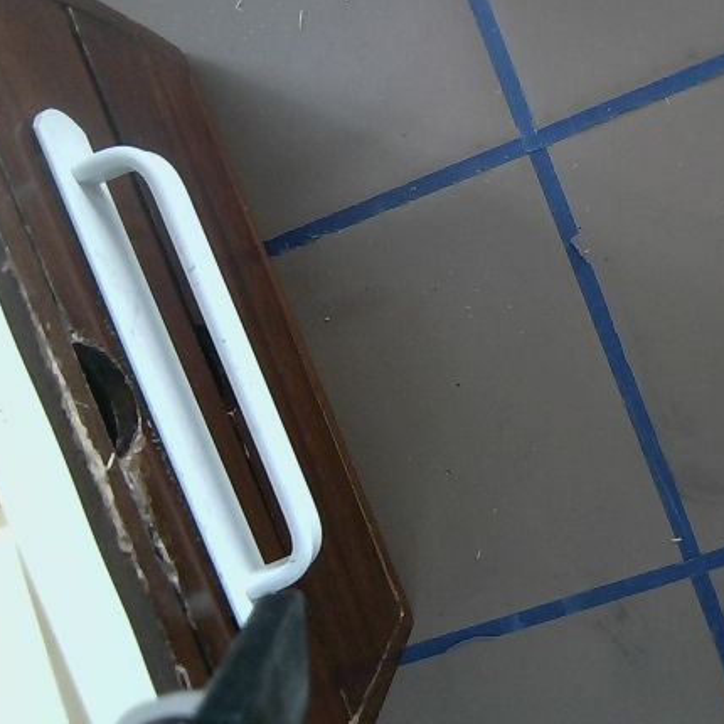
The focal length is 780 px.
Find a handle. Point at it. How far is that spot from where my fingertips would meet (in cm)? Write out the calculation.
Where the fingertips would meet: at (535, 604), depth ~ 16.0 cm
Handle: at (81, 169), depth ~ 26.6 cm
Ahead = object depth - fingertip depth = 26.6 - 16.0 = 10.6 cm
Right of the fingertips ~ -14.7 cm
Down from the fingertips ~ -11.0 cm
Straight-line distance = sqrt(ahead**2 + right**2 + down**2) = sqrt(10.6**2 + (-14.7)**2 + (-11.0)**2) = 21.2 cm
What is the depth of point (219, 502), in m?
0.275
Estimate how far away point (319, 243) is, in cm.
42.8
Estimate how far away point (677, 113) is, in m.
0.400
